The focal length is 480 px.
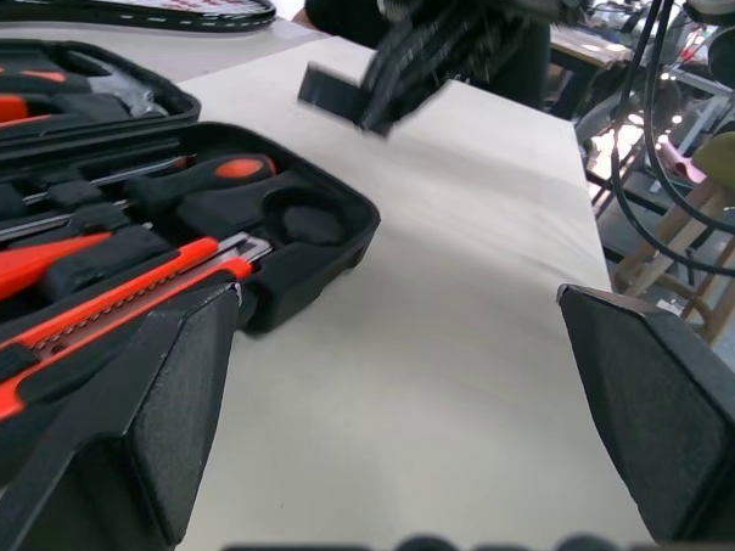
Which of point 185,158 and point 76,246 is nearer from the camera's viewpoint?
point 76,246

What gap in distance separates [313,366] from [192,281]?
2.32 inches

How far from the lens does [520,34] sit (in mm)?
231

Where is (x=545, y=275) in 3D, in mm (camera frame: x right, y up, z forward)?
(118, 0, 320)

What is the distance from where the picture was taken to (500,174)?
17.84 inches

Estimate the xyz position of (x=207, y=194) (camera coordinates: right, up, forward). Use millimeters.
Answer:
(-78, 40, 234)

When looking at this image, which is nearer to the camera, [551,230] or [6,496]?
[6,496]

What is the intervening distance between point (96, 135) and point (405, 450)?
0.22 meters

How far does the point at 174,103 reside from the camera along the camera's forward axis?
30.9 cm

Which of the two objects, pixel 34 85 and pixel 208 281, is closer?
pixel 208 281

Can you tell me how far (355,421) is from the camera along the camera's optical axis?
0.593 ft

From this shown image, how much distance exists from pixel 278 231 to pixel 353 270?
0.171ft

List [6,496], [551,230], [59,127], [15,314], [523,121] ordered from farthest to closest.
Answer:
[523,121] → [551,230] → [59,127] → [15,314] → [6,496]

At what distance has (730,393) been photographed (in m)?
0.06

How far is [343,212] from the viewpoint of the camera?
253mm

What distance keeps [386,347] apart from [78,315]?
12.3 cm

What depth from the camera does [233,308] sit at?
0.10 meters

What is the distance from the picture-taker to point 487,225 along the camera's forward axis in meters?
0.36

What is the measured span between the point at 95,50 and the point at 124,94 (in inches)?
2.83

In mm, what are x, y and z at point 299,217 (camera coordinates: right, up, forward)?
(-35, 30, 247)

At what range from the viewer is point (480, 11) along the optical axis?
0.715 ft

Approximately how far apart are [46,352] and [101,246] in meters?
0.05

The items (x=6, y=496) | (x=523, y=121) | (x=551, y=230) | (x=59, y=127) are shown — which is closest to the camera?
(x=6, y=496)
